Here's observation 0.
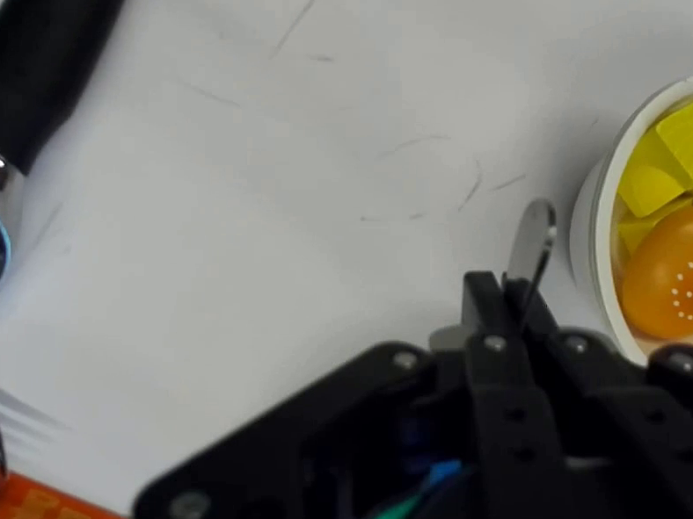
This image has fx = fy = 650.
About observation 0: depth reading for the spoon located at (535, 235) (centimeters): 16.5
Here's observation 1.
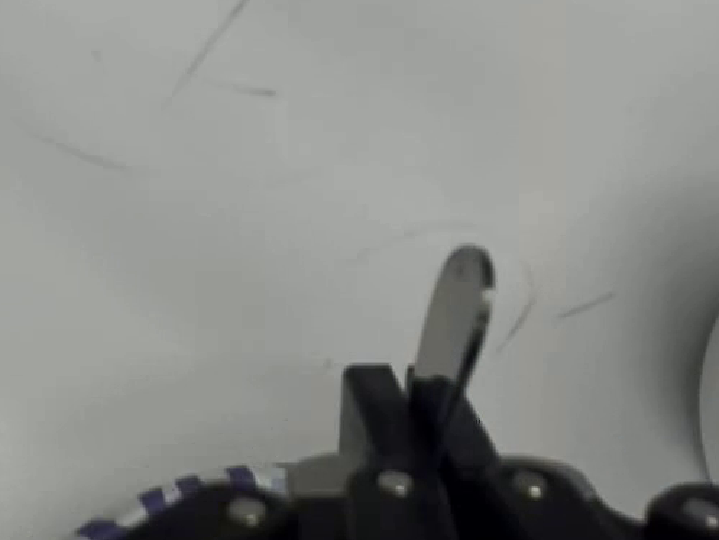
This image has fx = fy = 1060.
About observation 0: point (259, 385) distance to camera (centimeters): 28.2
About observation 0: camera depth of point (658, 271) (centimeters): 29.9
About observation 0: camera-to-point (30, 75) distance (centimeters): 22.9
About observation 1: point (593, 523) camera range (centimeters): 12.4
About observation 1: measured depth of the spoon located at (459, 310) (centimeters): 17.1
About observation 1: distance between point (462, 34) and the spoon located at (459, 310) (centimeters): 15.1
